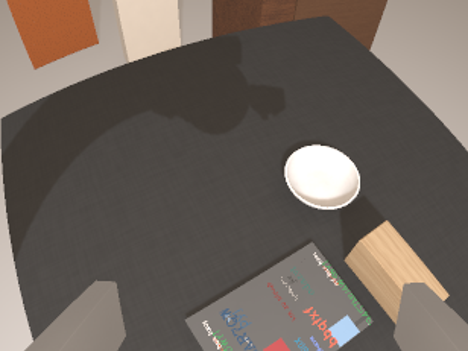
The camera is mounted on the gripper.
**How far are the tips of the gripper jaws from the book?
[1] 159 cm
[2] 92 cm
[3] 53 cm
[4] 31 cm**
[4]

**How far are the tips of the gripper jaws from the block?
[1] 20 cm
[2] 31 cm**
[2]

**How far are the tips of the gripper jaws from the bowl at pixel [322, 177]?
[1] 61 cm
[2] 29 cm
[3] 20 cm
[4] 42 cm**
[4]

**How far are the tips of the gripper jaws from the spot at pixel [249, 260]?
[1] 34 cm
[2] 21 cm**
[1]

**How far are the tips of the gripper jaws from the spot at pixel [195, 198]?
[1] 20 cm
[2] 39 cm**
[2]

